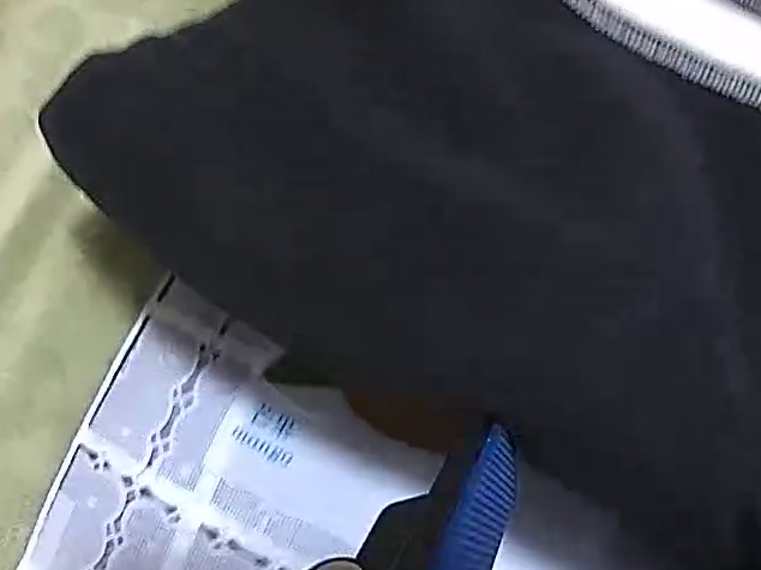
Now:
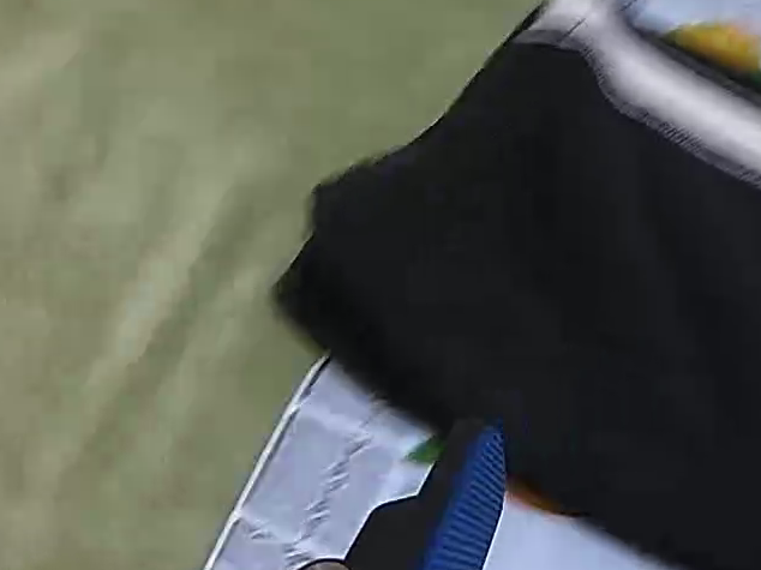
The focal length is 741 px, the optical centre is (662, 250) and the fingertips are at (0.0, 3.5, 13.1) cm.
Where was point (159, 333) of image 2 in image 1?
[19, 228]
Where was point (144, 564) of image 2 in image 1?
out of view
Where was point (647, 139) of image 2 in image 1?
[563, 14]
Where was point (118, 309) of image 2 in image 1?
out of view
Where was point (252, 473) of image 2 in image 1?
[98, 391]
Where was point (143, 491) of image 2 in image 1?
out of view
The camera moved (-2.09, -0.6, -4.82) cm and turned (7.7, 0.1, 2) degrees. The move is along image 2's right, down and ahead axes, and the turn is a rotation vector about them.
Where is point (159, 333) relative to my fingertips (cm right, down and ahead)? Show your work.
Match in image 1: (19, 228)
Lens distortion: too large to triangulate
Estimated depth ≈ 20.1 cm
Right of the camera ≈ -16.5 cm
Down from the camera ≈ 2.7 cm
From the fingertips = (right, down, depth) - fingertips = (-16.5, 2.7, 20.1) - (0.0, 3.5, 13.1) = (-16.5, -0.8, 7.0) cm
Would closing now pinch that exact spot? no
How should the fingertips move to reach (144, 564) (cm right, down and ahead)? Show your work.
Match in image 1: out of view, so can't triangulate
Estimated depth ≈ 15.6 cm
Right of the camera ≈ -14.5 cm
Down from the camera ≈ 8.8 cm
From the fingertips = (right, down, depth) - fingertips = (-14.5, 8.8, 15.6) - (0.0, 3.5, 13.1) = (-14.5, 5.3, 2.5) cm
Would closing now pinch that exact spot? no
